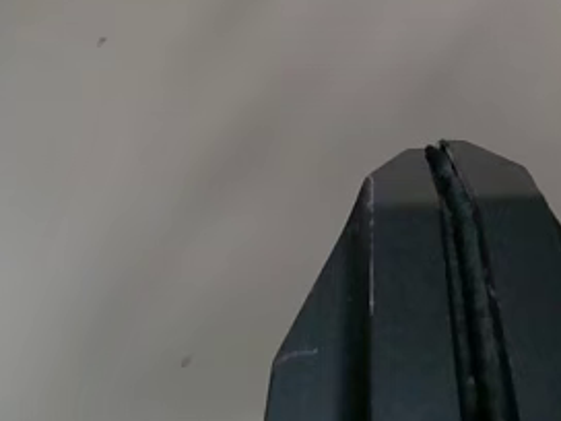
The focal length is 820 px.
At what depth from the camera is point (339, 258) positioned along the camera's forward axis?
0.07m

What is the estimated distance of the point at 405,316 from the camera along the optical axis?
0.214 ft

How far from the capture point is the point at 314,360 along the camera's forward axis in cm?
6.6

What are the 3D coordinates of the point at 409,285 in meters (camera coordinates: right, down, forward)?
(0.011, 0.006, 0.067)

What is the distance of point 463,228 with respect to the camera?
0.239 ft

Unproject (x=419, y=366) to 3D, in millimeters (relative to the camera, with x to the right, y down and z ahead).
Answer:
(11, 12, 62)

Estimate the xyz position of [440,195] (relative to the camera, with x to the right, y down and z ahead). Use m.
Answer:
(0.016, -0.001, 0.079)

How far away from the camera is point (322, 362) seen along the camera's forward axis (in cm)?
6.6

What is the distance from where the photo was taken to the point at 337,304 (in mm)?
70

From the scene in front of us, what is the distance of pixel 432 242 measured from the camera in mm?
71

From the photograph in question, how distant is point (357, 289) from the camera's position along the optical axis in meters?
0.07

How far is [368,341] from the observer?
0.213ft
